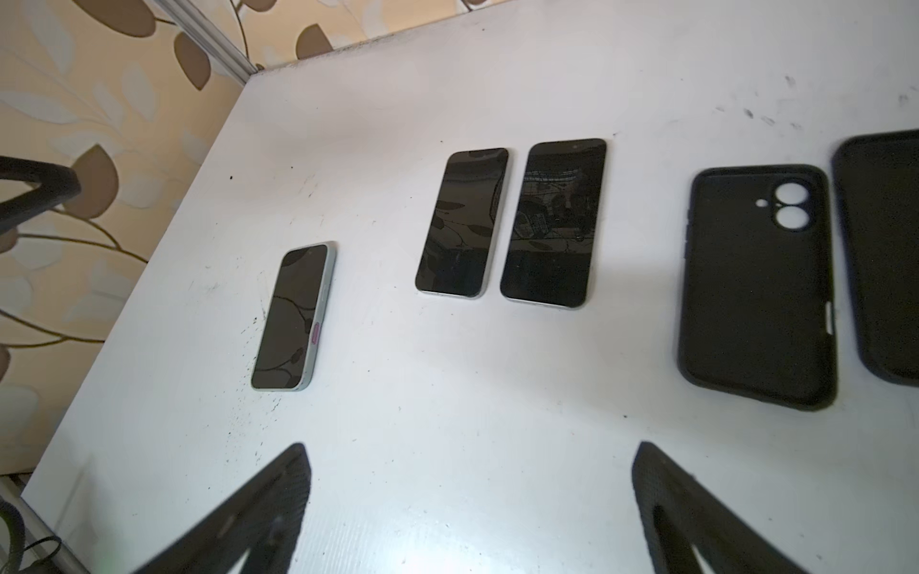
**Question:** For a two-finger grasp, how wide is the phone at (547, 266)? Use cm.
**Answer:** 6.8

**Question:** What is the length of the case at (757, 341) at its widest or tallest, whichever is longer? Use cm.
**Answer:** 15.4

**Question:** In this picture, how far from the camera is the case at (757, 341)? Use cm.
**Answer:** 19.8

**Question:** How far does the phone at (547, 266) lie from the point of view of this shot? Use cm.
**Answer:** 26.2

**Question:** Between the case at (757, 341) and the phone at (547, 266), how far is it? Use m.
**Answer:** 0.138

